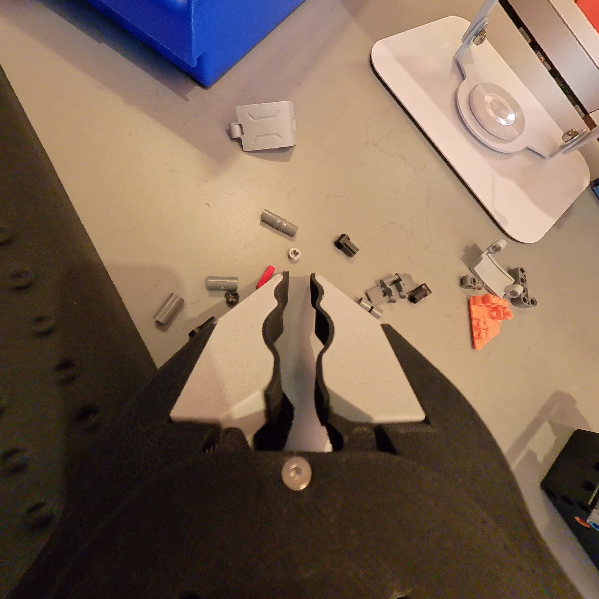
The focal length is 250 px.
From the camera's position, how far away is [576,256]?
232mm

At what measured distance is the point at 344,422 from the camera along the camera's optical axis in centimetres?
7.0

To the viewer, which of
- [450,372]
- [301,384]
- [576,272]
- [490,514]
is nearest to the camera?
[490,514]

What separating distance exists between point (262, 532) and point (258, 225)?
0.484 feet

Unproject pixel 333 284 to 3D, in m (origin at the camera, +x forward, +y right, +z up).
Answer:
(0.164, 0.023, 0.010)

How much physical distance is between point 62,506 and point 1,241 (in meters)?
0.109

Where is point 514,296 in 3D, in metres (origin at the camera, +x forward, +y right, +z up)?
(0.192, 0.164, 0.002)

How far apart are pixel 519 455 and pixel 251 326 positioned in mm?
206

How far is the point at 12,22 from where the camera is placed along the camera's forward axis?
0.148 meters

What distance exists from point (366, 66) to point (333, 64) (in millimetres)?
33

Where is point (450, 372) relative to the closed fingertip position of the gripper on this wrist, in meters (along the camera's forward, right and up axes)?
(0.018, 0.102, -0.064)

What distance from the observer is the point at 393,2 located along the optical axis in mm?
250

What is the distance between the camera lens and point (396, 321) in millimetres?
169

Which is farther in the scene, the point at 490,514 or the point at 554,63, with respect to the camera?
the point at 554,63

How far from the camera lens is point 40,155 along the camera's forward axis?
0.129 meters

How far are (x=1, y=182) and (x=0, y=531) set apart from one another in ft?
0.453

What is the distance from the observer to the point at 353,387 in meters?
0.071

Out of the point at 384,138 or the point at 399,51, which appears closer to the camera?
the point at 384,138

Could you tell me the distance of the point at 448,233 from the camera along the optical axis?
199 millimetres

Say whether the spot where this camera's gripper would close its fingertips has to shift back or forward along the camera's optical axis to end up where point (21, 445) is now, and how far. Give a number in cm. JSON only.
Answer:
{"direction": "back", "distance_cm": 6.0}

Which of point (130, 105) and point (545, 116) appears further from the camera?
point (545, 116)

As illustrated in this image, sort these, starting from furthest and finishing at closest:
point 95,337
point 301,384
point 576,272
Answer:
1. point 576,272
2. point 301,384
3. point 95,337

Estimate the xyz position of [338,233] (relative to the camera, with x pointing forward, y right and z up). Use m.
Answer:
(0.174, 0.027, 0.046)

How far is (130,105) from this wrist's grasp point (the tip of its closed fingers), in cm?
14.9

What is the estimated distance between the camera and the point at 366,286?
0.558 ft

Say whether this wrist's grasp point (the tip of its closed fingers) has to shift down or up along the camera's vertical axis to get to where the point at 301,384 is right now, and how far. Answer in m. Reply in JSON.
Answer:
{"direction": "down", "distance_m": 0.063}

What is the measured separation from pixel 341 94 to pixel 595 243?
27.9 cm
